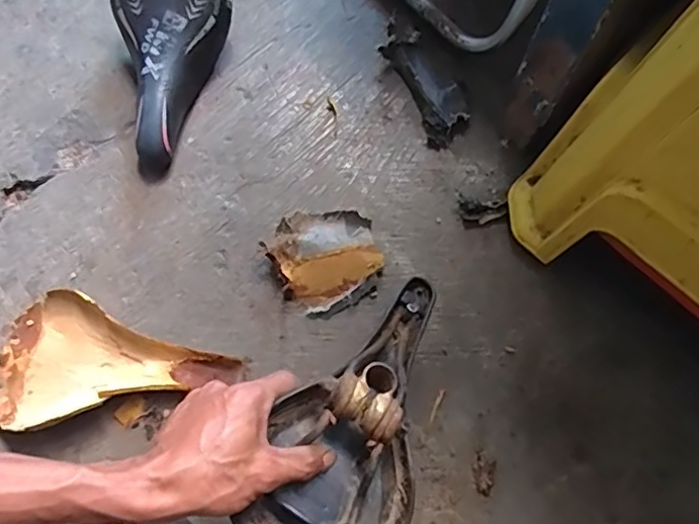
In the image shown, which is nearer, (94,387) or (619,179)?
(619,179)

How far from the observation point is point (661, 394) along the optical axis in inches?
23.23

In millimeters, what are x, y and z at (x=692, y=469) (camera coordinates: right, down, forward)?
(314, 190, 557)

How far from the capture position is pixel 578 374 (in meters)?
0.593

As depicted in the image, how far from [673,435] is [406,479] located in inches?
11.79

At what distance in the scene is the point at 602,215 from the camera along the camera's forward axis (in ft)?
1.641

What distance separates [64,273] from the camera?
1.993 ft

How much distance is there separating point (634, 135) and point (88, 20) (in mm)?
631

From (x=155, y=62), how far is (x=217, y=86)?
77mm

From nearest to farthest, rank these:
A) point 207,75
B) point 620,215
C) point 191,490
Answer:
1. point 191,490
2. point 620,215
3. point 207,75

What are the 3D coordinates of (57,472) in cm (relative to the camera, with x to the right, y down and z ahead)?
(-17.8, 12.8, 35.3)

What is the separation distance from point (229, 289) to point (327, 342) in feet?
0.380

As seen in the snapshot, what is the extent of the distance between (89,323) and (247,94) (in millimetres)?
313

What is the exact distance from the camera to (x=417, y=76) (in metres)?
0.682

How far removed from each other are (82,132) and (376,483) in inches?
19.87

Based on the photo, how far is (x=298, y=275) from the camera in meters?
0.606

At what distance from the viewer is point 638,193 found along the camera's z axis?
1.531ft

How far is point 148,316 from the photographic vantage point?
59.7cm

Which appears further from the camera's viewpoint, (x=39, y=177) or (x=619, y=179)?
(x=39, y=177)

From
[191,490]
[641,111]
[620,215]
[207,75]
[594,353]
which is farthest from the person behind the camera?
[207,75]

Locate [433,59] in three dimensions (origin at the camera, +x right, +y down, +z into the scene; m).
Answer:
(0.097, -0.236, 0.695)

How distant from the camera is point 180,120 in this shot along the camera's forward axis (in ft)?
2.149

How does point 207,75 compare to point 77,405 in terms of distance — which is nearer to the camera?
point 77,405
